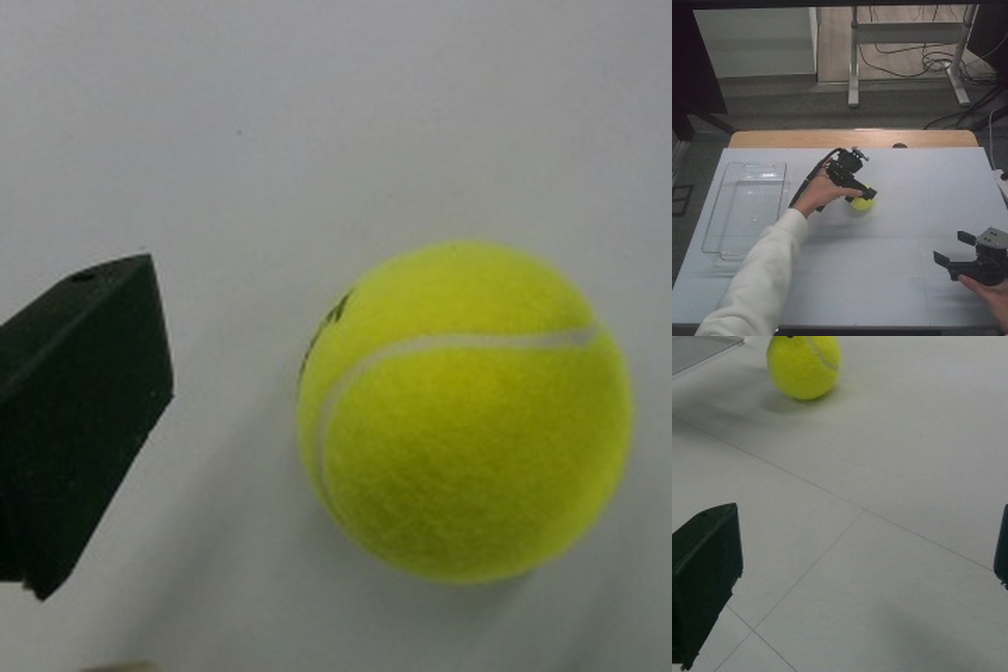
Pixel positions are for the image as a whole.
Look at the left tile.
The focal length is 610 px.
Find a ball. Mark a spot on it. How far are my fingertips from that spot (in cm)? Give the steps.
Where the fingertips would meet: pixel (430, 310), depth ≈ 10.8 cm
Ball: pixel (463, 410), depth ≈ 9.4 cm
Forward = object depth − fingertip depth = 9.4 − 10.8 = -1.4 cm
Right of the fingertips ≈ 0.5 cm
Down from the fingertips ≈ 1.6 cm
Straight-line distance = √(forward² + right² + down²) = √((-1.4)² + 0.5² + 1.6²) = 2.2 cm
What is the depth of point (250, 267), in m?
0.161
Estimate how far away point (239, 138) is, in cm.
16.9
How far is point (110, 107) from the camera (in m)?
0.167
